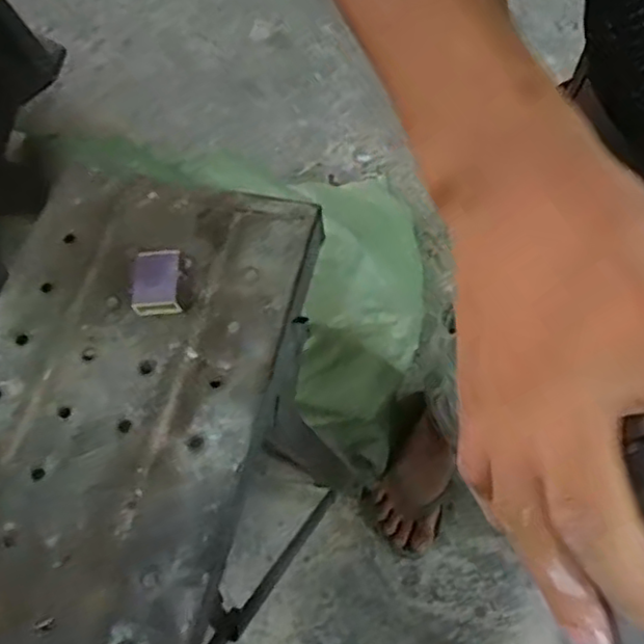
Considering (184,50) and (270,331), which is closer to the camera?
(270,331)

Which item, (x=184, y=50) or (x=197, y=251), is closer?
(x=197, y=251)

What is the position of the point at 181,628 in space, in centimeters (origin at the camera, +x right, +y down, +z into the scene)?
(-9.7, 21.1, 47.2)

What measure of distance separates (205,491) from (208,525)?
24mm

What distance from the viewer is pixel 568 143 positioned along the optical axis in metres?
0.228

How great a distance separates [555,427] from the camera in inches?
7.52

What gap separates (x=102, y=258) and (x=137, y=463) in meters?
0.183

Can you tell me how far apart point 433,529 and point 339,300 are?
401 millimetres

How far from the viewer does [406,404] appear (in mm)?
1210

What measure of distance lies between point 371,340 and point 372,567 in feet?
1.254

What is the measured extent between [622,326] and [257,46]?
157.1cm

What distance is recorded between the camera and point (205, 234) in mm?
614

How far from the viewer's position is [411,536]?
1.118m

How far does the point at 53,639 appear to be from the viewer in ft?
1.550

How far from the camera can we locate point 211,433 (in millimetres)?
527

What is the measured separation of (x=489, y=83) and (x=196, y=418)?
36.7 cm

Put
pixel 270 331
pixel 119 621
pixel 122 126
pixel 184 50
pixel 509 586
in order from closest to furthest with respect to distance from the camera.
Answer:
1. pixel 119 621
2. pixel 270 331
3. pixel 509 586
4. pixel 122 126
5. pixel 184 50

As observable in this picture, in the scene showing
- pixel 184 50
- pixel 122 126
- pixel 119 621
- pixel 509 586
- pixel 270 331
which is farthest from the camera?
pixel 184 50

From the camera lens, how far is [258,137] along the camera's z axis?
1473 mm

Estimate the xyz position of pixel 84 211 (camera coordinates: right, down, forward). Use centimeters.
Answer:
(-21.6, -10.1, 62.5)

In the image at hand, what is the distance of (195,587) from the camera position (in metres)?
0.484

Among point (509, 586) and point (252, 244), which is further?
point (509, 586)

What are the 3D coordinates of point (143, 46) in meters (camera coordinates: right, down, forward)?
(-0.421, -0.652, 1.622)
